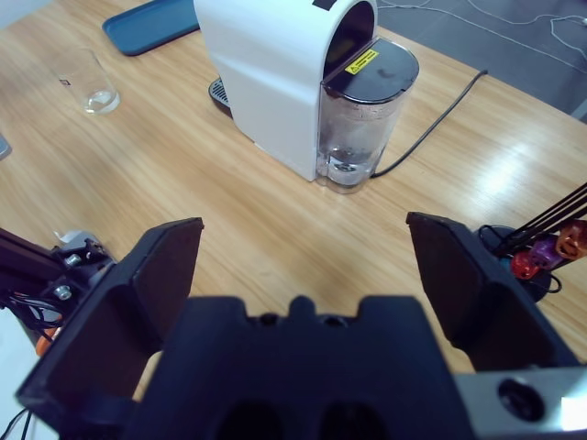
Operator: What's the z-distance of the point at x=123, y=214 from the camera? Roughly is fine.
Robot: 0.40 m.
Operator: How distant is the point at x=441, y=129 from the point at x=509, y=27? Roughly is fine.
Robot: 2.31 m.
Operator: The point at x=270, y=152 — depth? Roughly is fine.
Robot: 0.44 m.
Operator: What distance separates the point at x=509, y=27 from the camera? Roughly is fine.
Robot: 1.90 m.
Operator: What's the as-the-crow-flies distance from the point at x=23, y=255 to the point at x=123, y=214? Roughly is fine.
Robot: 0.14 m.
